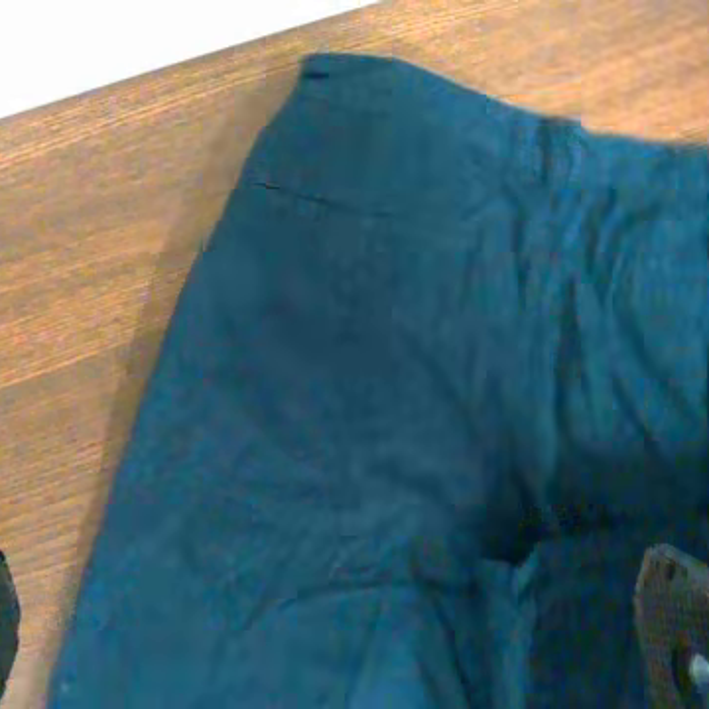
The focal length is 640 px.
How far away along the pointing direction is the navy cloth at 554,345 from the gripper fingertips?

0.273 meters.

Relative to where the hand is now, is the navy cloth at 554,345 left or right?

Right.

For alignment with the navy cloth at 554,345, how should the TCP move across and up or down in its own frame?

Right 0.133 meters and down 0.089 meters.

